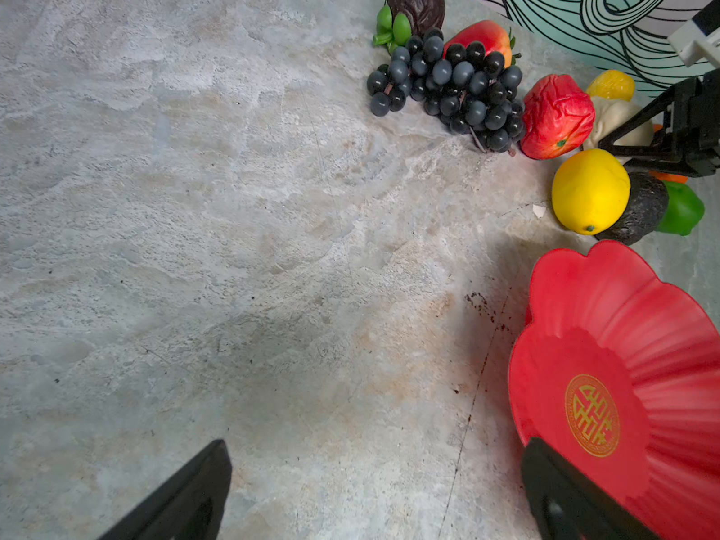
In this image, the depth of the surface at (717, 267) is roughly 0.384 m.
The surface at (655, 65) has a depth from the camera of 0.488 m.
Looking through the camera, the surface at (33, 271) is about 0.171 m away.
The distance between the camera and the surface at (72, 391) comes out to 0.157 m.
